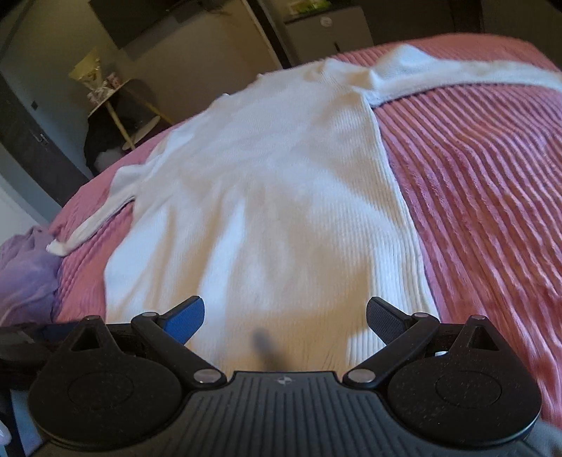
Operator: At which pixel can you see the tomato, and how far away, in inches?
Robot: Not in the image.
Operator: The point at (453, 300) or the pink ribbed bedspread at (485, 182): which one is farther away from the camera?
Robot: pink ribbed bedspread at (485, 182)
